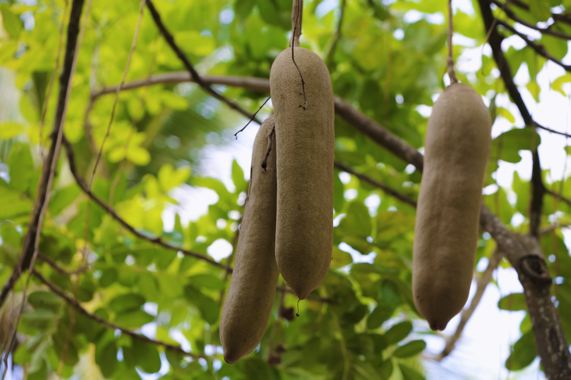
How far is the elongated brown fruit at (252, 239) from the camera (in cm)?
221.9
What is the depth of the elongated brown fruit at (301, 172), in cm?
216.2
